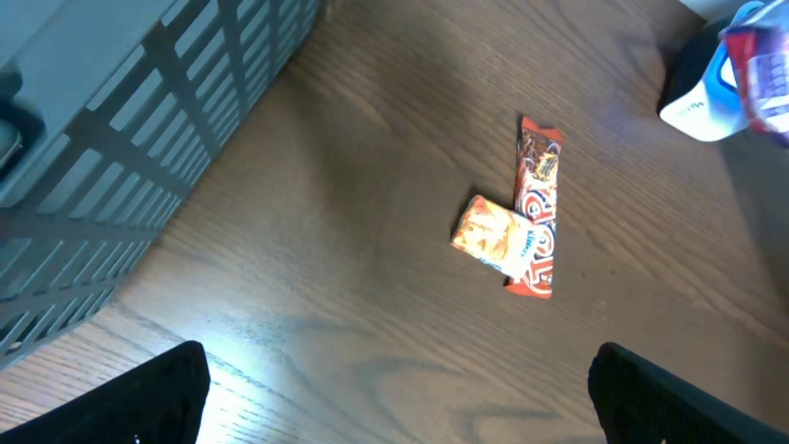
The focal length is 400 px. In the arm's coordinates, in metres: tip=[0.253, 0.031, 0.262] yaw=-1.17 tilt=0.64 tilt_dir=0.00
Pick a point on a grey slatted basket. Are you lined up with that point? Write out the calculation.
Grey slatted basket: at (91, 197)
Where the gripper would land if lowered straight down: (310, 298)
Error right in the picture ≈ -0.108 m
Error up in the picture ≈ 0.053 m
Picture right, in the arm's axes = (cos(yaw), sin(yaw)) = (cos(-1.17), sin(-1.17)) = (0.390, -0.921)
Picture up, in the arm's axes = (-sin(yaw), cos(yaw)) = (0.921, 0.390)
Move = error right × picture right + error up × picture up = -0.108 × (0.390, -0.921) + 0.053 × (0.921, 0.390) = (0.007, 0.120) m
Goal = tip + move = (0.253, 0.031) + (0.007, 0.120) = (0.260, 0.151) m
Length of the move = √(0.007² + 0.120²) = 0.120 m
Lined up (within 0.02 m)? 0.120 ≥ 0.02, so no
